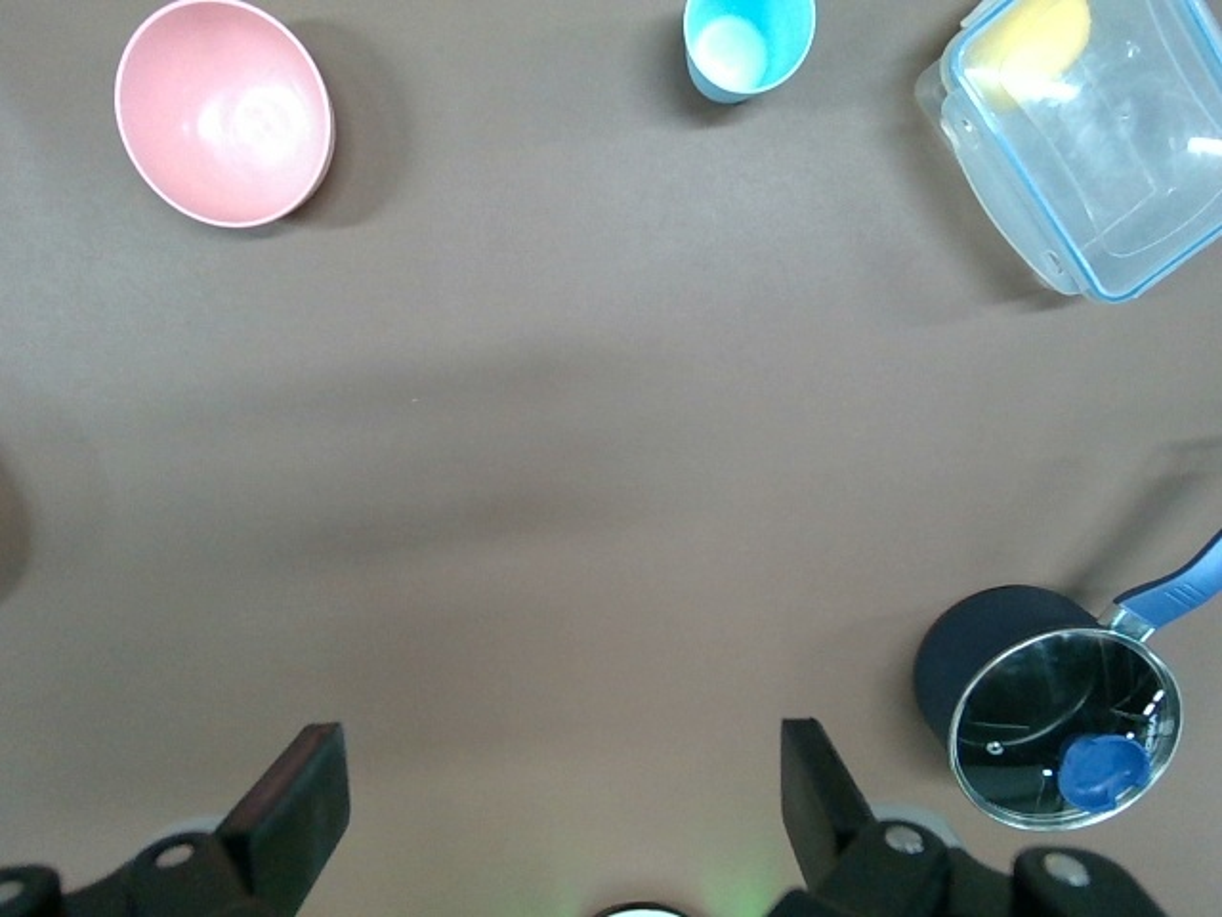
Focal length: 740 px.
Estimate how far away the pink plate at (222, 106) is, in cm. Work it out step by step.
Actual size ≈ 13.5 cm
Edges: (130, 157), (313, 66)
Size in the image = √((313 − 130)² + (157 − 66)²) = 204 px
Distance from the camera = focal length × actual size ÷ size in the image = 740 × 13.5 ÷ 204 = 49.0 cm
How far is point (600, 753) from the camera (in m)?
0.64
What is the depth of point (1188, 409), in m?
0.57
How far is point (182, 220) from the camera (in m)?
0.54
